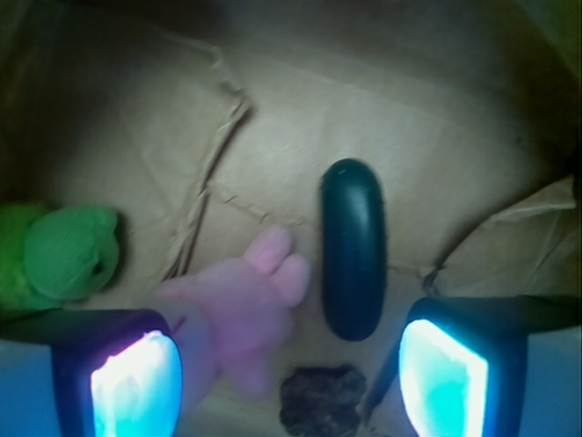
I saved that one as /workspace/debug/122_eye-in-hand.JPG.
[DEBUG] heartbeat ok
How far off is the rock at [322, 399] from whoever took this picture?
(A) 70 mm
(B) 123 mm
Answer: (B) 123 mm
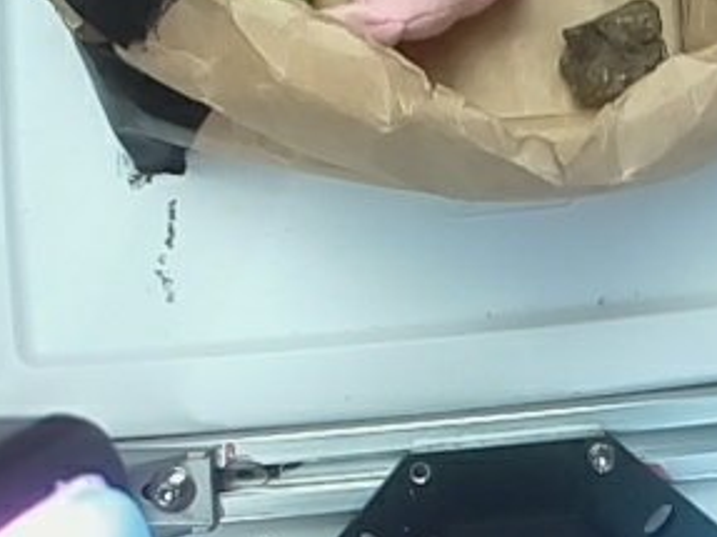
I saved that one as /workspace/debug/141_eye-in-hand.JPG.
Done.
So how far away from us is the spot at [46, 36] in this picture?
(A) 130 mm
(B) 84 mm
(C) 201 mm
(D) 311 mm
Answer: (D) 311 mm
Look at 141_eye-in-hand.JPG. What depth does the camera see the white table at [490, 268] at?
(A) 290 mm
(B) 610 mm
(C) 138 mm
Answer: (A) 290 mm
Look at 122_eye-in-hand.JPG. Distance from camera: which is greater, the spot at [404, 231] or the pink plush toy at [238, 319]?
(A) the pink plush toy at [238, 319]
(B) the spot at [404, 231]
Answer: (B) the spot at [404, 231]
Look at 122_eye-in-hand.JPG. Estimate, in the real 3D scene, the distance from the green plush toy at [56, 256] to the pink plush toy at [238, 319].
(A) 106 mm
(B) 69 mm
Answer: (B) 69 mm
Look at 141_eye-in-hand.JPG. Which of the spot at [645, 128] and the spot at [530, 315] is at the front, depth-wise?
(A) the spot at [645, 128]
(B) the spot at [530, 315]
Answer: (A) the spot at [645, 128]
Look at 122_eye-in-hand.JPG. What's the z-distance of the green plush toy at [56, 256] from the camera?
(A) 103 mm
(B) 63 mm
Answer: (A) 103 mm
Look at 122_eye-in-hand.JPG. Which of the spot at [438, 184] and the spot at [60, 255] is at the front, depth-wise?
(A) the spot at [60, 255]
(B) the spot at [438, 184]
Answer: (A) the spot at [60, 255]
